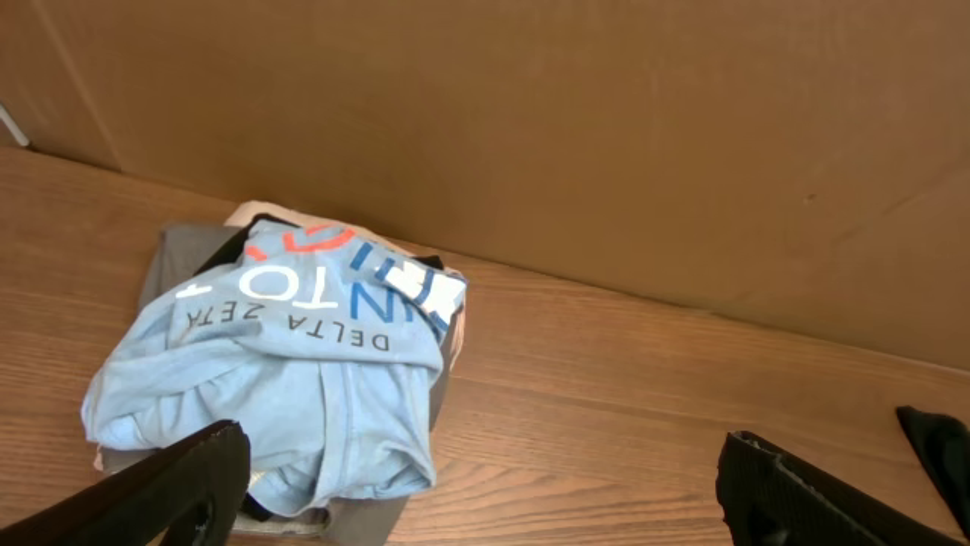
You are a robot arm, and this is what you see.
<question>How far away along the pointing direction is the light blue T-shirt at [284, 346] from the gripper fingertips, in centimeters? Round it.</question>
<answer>Close to 20 cm.</answer>
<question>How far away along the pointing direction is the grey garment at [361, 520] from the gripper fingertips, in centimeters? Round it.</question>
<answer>Close to 21 cm.</answer>
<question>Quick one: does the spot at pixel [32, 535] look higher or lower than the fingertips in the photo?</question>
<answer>The spot at pixel [32, 535] is lower in the photo.</answer>
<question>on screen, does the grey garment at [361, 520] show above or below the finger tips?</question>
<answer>The grey garment at [361, 520] appears below the finger tips in the picture.</answer>
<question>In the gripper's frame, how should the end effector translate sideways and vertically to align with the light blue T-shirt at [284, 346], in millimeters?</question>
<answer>Go 134 mm to the left and 114 mm down.</answer>
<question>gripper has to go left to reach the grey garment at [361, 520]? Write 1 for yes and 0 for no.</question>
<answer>1</answer>
